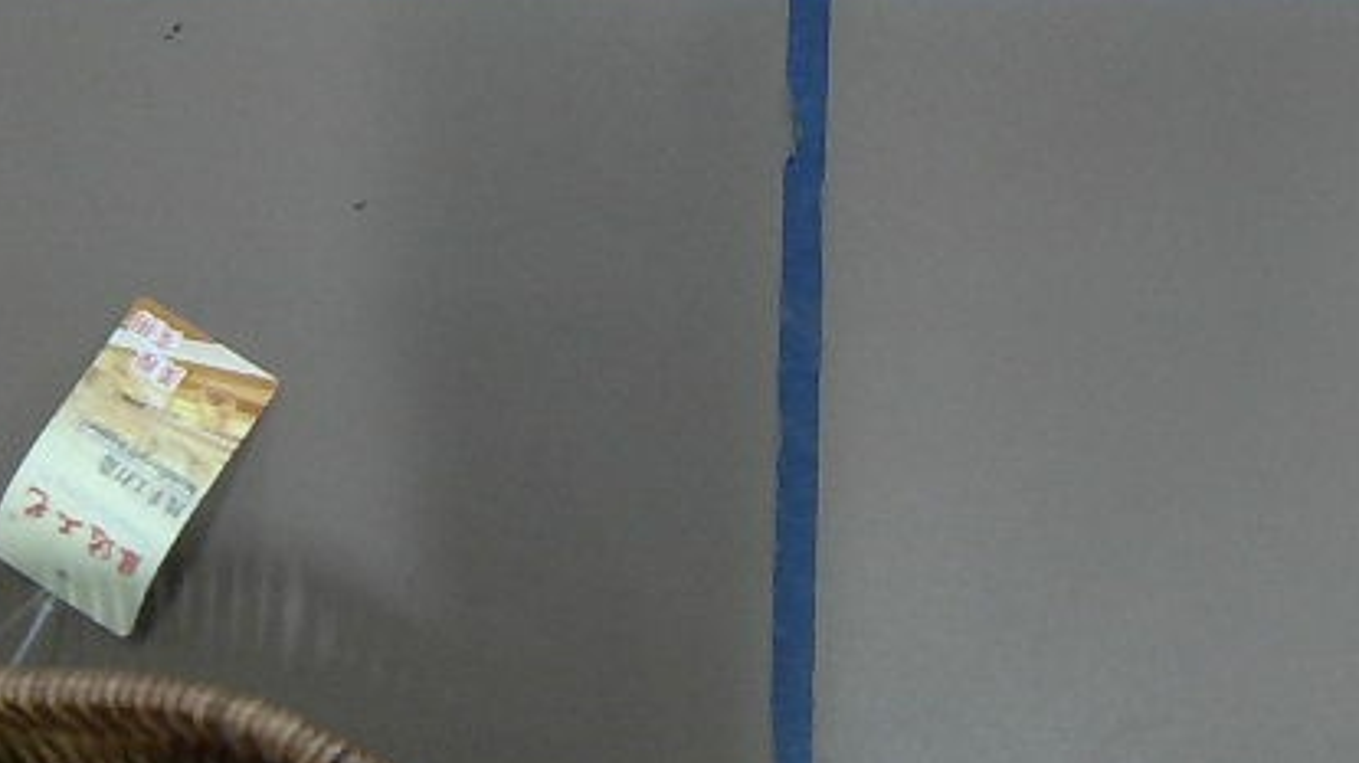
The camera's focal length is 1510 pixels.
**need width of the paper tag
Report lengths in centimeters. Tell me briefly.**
4.4 centimetres, roughly.

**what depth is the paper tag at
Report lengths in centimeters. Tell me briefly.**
Depth: 36.4 centimetres.

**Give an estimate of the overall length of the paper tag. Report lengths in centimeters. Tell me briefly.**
About 7.2 centimetres.

